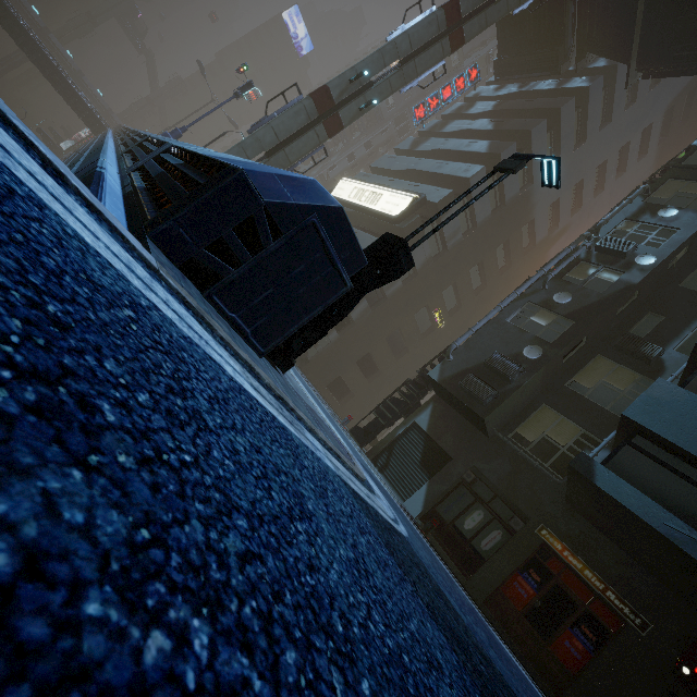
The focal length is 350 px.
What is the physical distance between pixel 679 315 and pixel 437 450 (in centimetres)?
1047

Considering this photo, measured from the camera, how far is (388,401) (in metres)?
16.1

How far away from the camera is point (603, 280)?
13906mm

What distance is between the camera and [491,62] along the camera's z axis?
50219mm

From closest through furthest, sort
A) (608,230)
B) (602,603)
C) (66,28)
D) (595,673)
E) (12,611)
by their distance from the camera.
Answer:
(12,611) → (595,673) → (602,603) → (608,230) → (66,28)

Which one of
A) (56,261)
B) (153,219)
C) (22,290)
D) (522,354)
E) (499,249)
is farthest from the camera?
(499,249)

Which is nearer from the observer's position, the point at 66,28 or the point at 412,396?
the point at 412,396

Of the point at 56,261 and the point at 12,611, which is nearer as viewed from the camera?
the point at 12,611

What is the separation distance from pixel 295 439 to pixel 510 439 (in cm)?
1216

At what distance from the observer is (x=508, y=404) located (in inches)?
492

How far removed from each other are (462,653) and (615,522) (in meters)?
8.94

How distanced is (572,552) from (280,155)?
20466 millimetres

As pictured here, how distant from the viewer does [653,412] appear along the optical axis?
886 centimetres

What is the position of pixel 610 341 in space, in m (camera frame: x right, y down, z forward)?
(10.25, -0.28, 13.63)

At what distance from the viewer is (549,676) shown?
8.86 m

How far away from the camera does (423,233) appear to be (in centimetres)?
2417

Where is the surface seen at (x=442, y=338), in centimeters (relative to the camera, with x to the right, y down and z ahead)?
(836, -92, 3092)

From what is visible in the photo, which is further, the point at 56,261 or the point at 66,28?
the point at 66,28

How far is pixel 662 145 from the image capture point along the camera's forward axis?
33.8 m

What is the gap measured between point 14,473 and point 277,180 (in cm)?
422

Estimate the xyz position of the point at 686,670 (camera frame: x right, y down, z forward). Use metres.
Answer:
(7.32, 6.97, 7.55)

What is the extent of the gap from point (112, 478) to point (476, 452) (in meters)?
13.8

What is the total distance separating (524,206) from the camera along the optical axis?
92.0 feet
